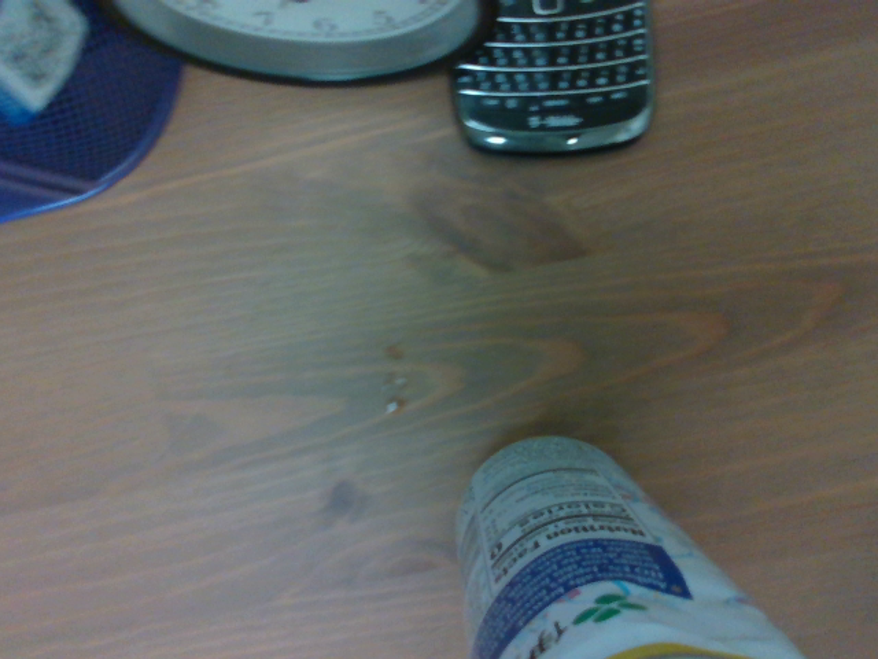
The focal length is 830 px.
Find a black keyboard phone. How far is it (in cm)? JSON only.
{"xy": [559, 81], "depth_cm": 24.4}
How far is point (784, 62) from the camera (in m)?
0.255
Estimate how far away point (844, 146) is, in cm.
25.7
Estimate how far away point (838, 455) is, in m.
0.266
